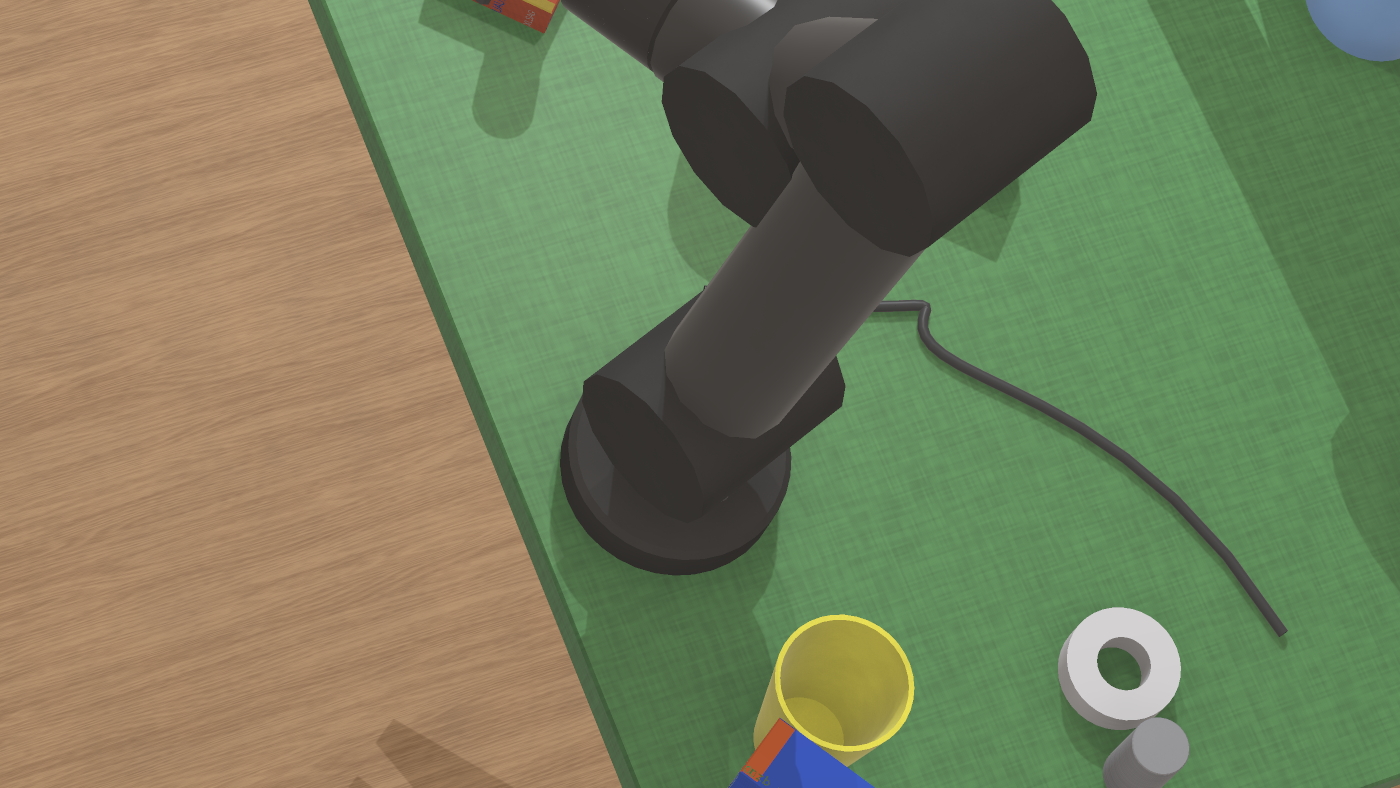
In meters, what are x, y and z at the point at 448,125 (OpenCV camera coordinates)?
(-0.147, -0.157, 2.648)

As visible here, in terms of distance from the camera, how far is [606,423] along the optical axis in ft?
8.144

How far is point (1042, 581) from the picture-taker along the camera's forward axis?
2.620m

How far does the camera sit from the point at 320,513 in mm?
3503

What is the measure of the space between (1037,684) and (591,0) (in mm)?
549

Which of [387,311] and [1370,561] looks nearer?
[1370,561]

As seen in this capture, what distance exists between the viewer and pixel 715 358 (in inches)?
92.88

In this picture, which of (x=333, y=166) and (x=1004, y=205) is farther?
(x=333, y=166)

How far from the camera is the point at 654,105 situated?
8.793ft

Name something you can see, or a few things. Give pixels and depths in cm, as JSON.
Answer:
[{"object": "cup", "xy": [839, 687], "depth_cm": 253.7}]

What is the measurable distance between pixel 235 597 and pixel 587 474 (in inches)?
38.10

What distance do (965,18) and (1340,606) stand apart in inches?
27.94

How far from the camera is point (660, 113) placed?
8.790ft

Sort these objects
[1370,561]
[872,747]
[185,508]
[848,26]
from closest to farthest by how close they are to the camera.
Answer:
[848,26], [872,747], [1370,561], [185,508]

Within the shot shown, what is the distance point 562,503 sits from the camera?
2577 millimetres

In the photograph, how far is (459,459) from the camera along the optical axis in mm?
3543

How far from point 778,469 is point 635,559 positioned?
0.097 m

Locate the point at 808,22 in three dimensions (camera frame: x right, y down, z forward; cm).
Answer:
(5.3, -18.2, 221.8)
